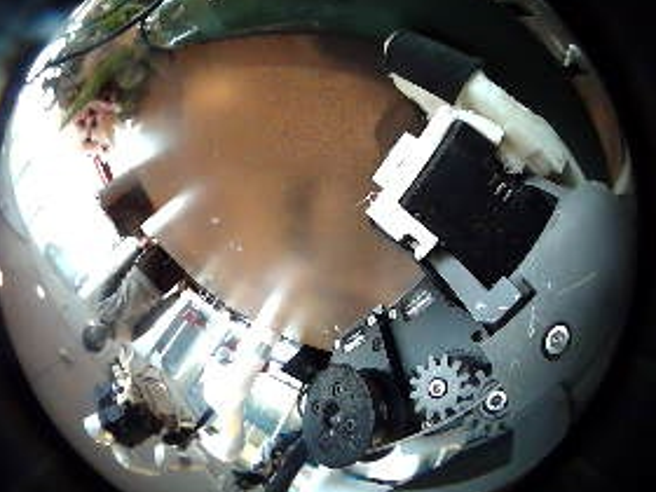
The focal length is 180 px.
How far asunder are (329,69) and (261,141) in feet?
0.189

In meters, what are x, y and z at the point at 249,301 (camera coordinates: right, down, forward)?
(-0.169, 0.124, 0.358)

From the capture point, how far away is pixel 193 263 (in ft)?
1.189

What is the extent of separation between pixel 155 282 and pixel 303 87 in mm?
1684

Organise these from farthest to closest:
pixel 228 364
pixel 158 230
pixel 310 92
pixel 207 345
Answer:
pixel 207 345 > pixel 228 364 > pixel 158 230 > pixel 310 92

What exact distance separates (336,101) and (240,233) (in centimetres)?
15.4

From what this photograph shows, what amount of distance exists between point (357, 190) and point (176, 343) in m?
6.525

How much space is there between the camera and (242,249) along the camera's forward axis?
0.195m

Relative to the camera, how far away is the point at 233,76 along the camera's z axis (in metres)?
0.062

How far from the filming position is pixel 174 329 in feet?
12.954

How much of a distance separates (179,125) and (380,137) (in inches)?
6.30

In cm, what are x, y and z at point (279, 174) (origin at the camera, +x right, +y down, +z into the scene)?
(-3.0, -4.5, 10.4)

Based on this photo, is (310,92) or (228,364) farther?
(228,364)

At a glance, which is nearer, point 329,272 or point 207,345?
point 329,272

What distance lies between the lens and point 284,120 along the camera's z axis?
7.8 cm

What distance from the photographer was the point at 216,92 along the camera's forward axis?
0.233 ft

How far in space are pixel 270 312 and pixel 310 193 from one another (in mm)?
325

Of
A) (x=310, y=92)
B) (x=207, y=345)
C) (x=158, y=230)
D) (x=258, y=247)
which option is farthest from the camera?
(x=207, y=345)

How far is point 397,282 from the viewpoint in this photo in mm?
140

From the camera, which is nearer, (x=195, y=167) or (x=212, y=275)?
(x=195, y=167)

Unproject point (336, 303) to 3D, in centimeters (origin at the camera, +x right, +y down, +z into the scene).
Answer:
(1.0, 6.7, 20.3)

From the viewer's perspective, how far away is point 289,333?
0.452 m

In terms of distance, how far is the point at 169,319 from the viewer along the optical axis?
386.2 centimetres
